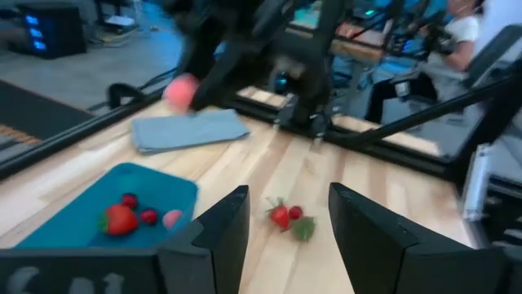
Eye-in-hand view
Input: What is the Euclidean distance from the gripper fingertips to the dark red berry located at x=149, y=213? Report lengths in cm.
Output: 32
